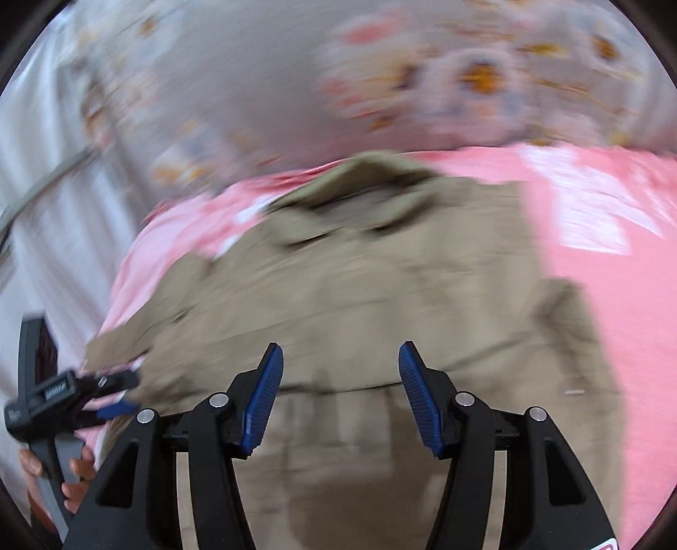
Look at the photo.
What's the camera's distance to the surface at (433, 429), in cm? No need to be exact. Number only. 7
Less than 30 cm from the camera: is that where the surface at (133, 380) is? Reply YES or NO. YES
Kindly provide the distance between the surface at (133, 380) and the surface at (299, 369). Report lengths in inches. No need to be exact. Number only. 6
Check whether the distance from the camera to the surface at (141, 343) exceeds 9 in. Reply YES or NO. YES
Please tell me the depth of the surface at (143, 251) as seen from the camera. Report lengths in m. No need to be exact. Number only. 0.52
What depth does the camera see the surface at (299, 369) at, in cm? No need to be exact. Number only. 20
